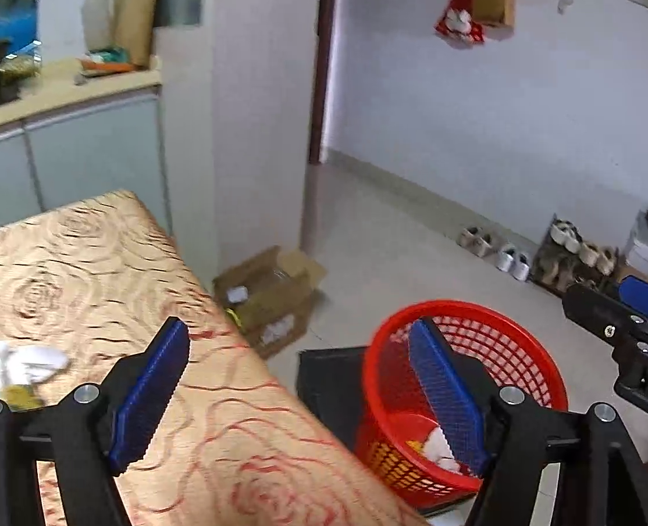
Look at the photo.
Q1. Where along the depth axis is the bench near (76, 265), counting from the camera?
A1. From where the picture was taken, the bench near (76, 265) is about 31.8 cm away.

Q2. Where along the depth axis is the spot at (383, 187), counting from the camera?
A2. In this image, the depth of the spot at (383, 187) is roughly 213.5 cm.

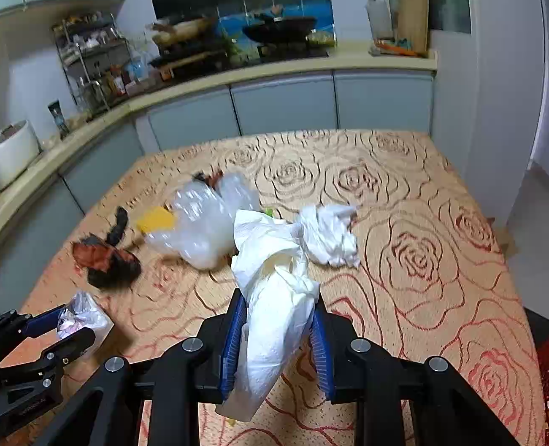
Q3. Where along the depth axis is the kitchen counter near (279, 71), counting from the camera?
A3. From where the picture was taken, the kitchen counter near (279, 71) is about 77.2 cm away.

Q4. Where along the depth axis is the crumpled white tissue near (275, 294), counting from the camera?
A4. In this image, the depth of the crumpled white tissue near (275, 294) is roughly 9.5 cm.

